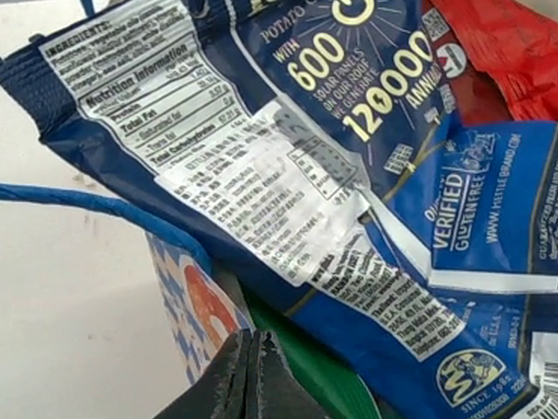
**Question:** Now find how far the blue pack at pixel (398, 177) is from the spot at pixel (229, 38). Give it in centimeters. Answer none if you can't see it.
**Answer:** 7.3 cm

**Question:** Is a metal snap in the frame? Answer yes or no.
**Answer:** no

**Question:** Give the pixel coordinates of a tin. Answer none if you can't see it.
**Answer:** none

